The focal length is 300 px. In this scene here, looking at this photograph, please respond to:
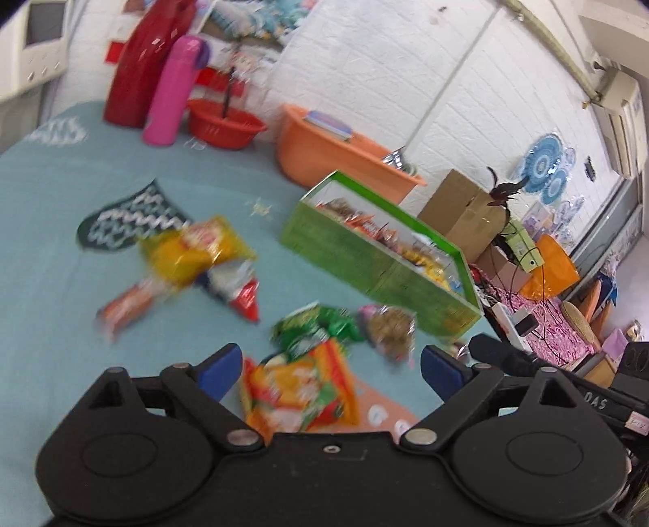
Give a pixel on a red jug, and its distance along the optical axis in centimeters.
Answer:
(150, 61), 35.2 centimeters

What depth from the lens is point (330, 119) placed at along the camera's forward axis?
1.896 ft

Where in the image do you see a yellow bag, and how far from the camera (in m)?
(195, 251), 0.234 m

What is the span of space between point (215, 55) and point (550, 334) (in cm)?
151.7

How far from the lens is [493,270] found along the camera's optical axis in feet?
3.289

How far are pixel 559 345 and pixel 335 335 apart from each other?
4.192 ft

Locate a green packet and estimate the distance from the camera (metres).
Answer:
(316, 328), 0.249 metres

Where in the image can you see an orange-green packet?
(300, 389)

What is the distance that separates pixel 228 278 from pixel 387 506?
0.225m

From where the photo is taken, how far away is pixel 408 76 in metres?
0.649

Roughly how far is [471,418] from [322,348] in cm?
16.3

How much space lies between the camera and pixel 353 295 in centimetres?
37.3

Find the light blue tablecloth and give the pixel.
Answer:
(61, 227)

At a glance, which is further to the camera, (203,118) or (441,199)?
(441,199)

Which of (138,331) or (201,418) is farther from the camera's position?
(138,331)

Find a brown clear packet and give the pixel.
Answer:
[390,328]

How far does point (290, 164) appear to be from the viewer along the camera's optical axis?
1.759 feet

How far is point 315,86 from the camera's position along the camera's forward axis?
0.618 meters

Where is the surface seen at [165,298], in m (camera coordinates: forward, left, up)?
(0.206, 0.127, -0.015)

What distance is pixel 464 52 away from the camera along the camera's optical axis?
2.023 ft

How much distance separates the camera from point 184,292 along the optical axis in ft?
0.808

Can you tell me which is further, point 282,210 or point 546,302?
point 546,302

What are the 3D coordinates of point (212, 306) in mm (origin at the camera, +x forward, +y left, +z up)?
(251, 106, -25)
